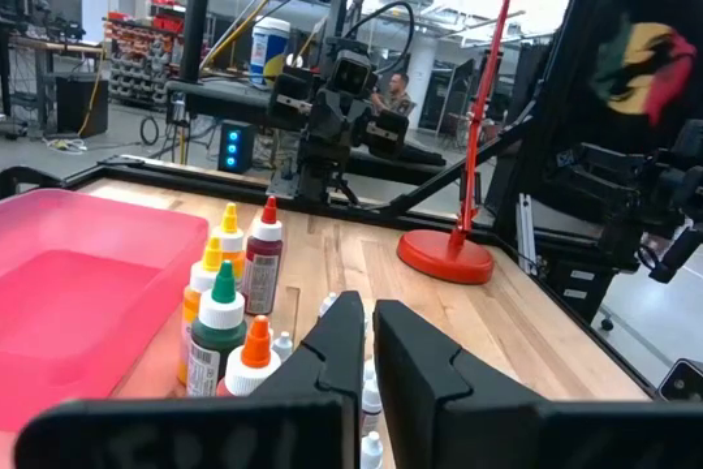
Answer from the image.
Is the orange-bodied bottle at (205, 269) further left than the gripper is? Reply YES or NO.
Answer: YES
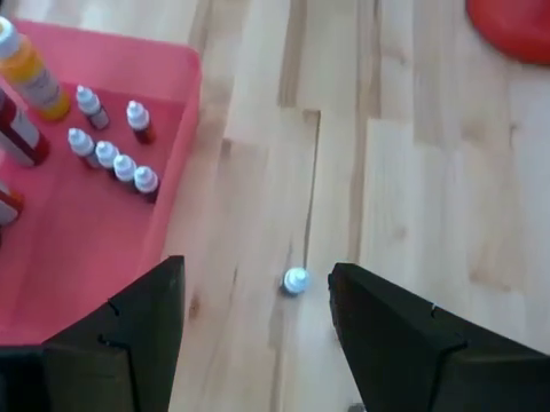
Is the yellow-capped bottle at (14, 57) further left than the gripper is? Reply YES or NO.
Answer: YES
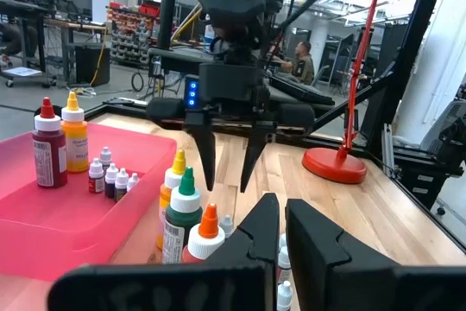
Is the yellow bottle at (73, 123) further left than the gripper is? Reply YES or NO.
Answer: YES
